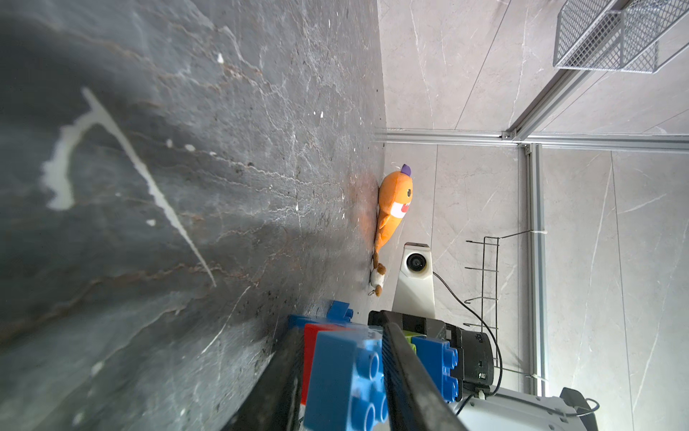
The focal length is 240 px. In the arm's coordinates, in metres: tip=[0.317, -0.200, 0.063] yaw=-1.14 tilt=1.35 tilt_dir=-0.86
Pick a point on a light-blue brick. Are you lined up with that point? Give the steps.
Light-blue brick: at (343, 376)
Where the gripper would land if it went straight down: (230, 322)
Gap right in the picture ≈ -0.015 m, ignoring height (the point only appears right of the landing spot because of the viewpoint)
Gap up in the picture ≈ 0.001 m
Picture right, in the arm's axes = (cos(yaw), sin(yaw)) = (cos(-1.14), sin(-1.14)) = (0.418, -0.909)
Picture up, in the arm's axes = (-sin(yaw), cos(yaw)) = (0.909, 0.418)
Move = gap right × picture right + gap up × picture up = -0.015 × (0.418, -0.909) + 0.001 × (0.909, 0.418) = (-0.005, 0.014) m
New position = tip + move = (0.317, -0.200) + (-0.005, 0.014) = (0.312, -0.186) m
Distance to move = √((-0.005)² + 0.014²) = 0.015 m
Lined up (within 0.02 m)? 0.015 < 0.02, so yes
